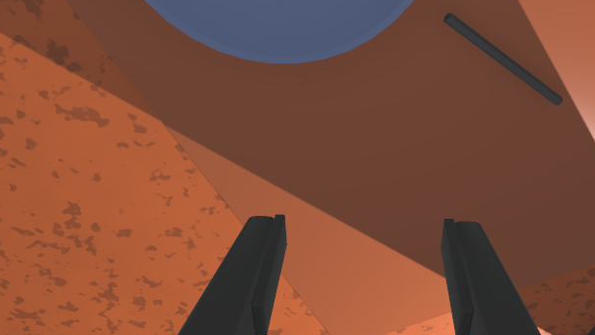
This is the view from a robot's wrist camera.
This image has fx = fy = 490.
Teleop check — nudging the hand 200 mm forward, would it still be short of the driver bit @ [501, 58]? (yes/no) no
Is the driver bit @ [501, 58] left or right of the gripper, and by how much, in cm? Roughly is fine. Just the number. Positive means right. 6
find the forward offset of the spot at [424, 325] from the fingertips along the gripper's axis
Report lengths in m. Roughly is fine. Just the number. 0.13
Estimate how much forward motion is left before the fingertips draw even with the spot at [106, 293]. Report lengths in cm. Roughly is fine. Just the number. 11
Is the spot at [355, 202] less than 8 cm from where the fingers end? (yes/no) no
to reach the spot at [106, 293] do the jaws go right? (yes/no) no
